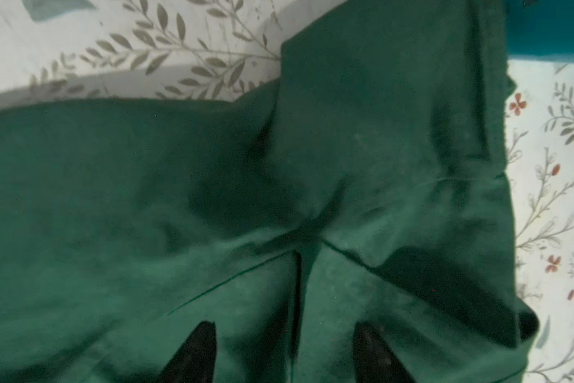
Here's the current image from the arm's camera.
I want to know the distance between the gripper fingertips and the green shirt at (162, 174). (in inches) 2.9 in
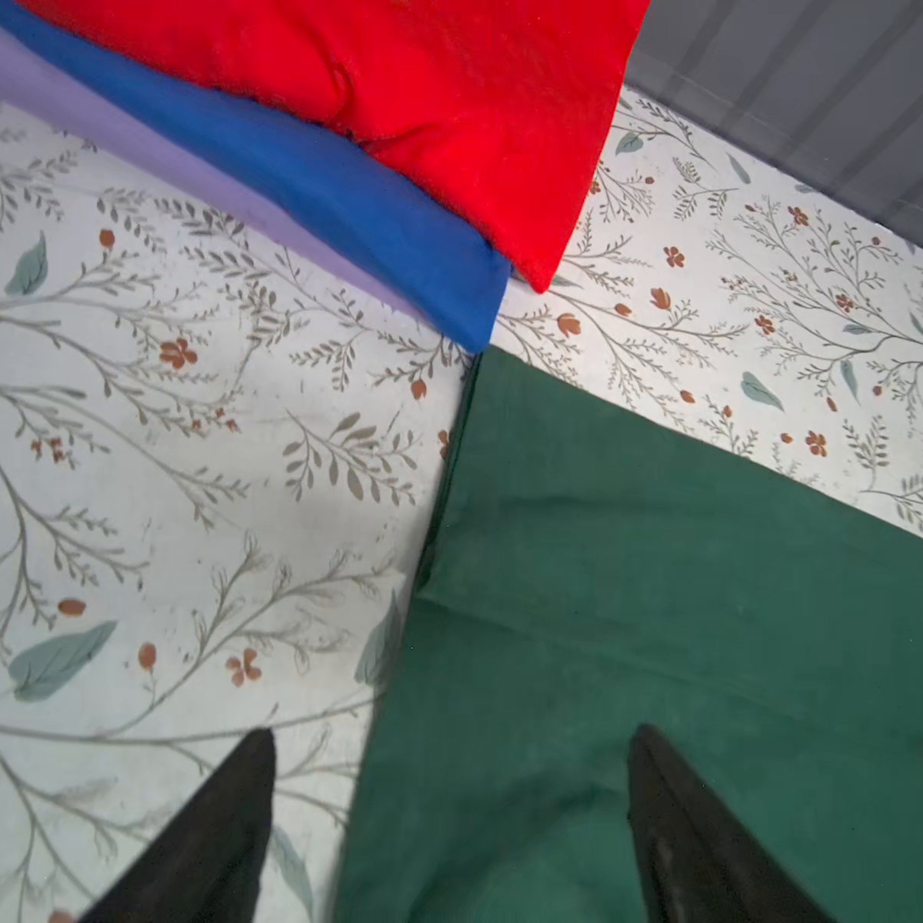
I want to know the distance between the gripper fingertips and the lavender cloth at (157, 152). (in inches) 10.7 in
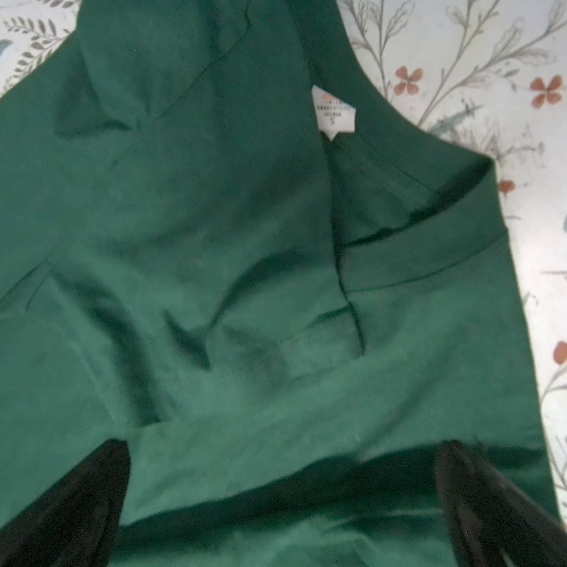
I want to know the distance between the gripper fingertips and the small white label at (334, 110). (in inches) 5.7 in
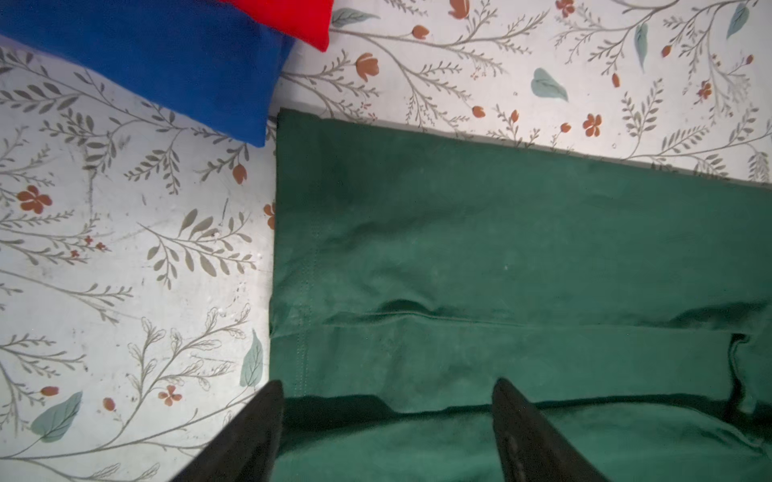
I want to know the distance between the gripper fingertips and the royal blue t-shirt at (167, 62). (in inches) 6.3 in
